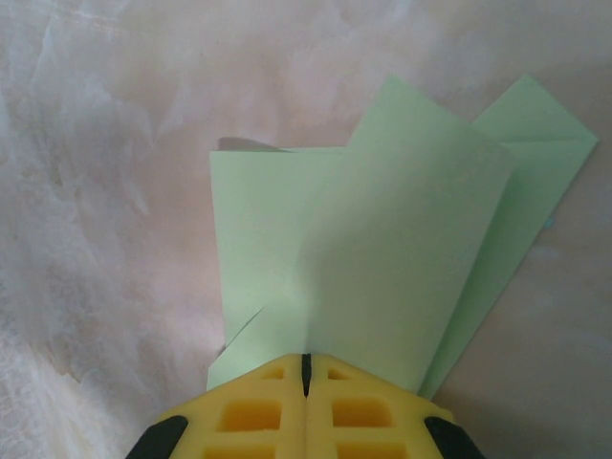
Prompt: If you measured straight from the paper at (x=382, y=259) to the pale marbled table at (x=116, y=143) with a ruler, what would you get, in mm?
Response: It's about 107 millimetres.

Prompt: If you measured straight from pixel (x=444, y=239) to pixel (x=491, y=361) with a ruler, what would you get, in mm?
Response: It's about 24 millimetres.

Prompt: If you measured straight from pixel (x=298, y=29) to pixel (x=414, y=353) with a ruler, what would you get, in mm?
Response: It's about 72 millimetres.

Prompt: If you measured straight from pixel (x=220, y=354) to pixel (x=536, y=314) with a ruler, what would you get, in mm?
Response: It's about 90 millimetres.

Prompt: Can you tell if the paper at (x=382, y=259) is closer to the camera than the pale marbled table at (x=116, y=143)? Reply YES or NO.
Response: YES

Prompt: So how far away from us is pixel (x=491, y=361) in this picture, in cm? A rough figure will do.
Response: Around 7 centimetres.

